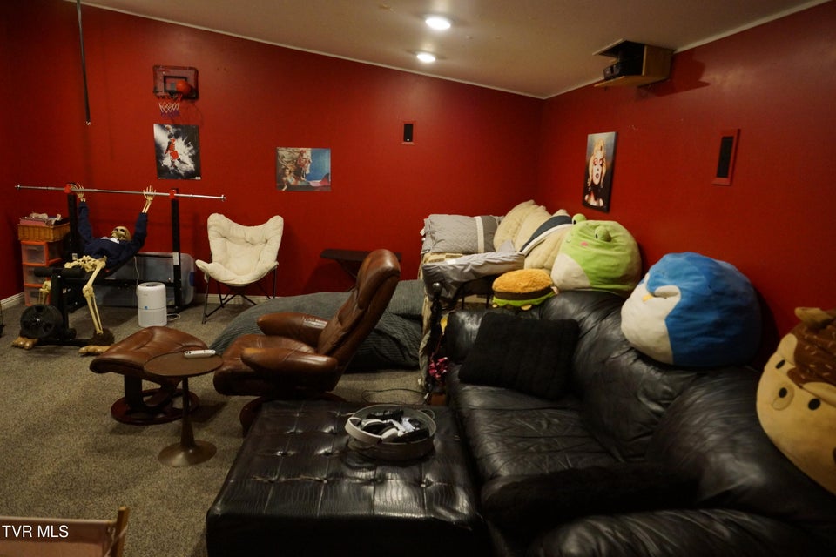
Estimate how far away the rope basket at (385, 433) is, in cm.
210.0
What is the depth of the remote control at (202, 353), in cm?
283.0
